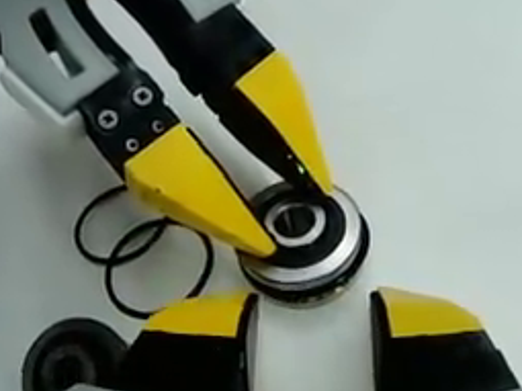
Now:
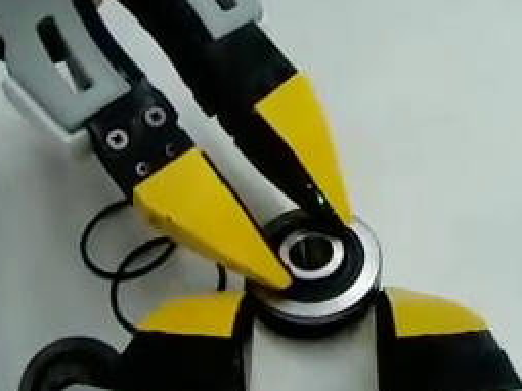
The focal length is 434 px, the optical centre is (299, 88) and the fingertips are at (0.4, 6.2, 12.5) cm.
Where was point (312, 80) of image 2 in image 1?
[289, 57]
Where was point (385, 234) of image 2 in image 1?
[373, 218]
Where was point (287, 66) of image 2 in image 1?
[265, 44]
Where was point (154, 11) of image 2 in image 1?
out of view
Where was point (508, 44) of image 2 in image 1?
[484, 19]
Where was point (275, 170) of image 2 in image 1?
[257, 144]
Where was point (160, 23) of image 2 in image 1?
[145, 9]
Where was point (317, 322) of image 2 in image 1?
[301, 287]
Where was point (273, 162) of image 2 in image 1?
[255, 136]
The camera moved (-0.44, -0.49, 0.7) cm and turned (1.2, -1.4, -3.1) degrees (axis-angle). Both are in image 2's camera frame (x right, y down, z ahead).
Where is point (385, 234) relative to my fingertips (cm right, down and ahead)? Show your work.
Same point in image 1: (373, 218)
Lens distortion: too large to triangulate
Depth by eye ≈ 14.7 cm
Right of the camera ≈ 3.1 cm
Down from the camera ≈ 5.2 cm
Offset = (right, down, depth) - fingertips = (3.1, 5.2, 14.7) - (0.4, 6.2, 12.5) = (2.7, -1.0, 2.2) cm
If I closed now, would that point be between the fingertips? no
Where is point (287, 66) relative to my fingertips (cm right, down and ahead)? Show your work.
Same point in image 1: (265, 44)
Lens distortion: small
Corrected for the turn = (265, 44) rotated by (-1.2, 1.4, 3.1) degrees = (278, 52)
Disparity in y = 52 - 66 = -14 px
Pixels from centre = 52 - 88 = -36 px
Depth = (focal length × move down - pixels from centre × move ahead) / disparity = (434 × (-0.49) - (-36) × 0.7) / (-14) = (-212.66 - (-25.2)) / (-14) = -187.46 / (-14) = 13.4 cm
Right of the camera = (x - centre x) × depth / focal length = (287 - 299) × 13.4 / 434 = -0.4 cm
Down from the camera = (y - centre y) × depth / focal length = (66 - 88) × 13.4 / 434 = -0.7 cm
Offset = (right, down, depth) - fingertips = (-0.4, -0.7, 13.4) - (0.4, 6.2, 12.5) = (-0.8, -6.9, 0.9) cm
If I closed now, would that point be between the fingertips? no
